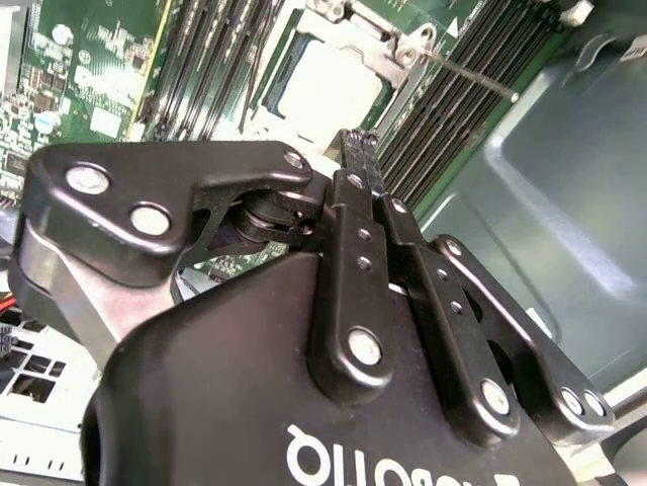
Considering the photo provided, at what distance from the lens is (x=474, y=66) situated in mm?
204

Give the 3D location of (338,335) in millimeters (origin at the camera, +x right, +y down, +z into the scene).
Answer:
(3, 16, 67)

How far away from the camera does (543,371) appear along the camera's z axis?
0.314ft

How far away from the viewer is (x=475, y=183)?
0.740ft

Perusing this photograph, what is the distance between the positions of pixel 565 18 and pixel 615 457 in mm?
316

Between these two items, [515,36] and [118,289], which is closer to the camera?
[118,289]

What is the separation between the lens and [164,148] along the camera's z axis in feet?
0.299

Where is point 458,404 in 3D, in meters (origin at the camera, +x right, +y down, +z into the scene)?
(0.025, 0.029, 0.072)

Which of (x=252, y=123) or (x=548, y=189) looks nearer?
(x=548, y=189)

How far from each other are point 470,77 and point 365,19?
6.4 cm

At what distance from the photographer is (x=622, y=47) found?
0.173 meters

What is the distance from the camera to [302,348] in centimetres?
7.2

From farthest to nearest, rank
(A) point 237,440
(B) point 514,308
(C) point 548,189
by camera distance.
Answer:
(C) point 548,189, (B) point 514,308, (A) point 237,440

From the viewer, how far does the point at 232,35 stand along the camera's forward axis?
0.188 meters

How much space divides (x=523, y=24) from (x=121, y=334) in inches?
8.64

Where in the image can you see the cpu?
(326, 86)

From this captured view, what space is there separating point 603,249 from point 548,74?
0.108m

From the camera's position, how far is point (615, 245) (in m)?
0.147
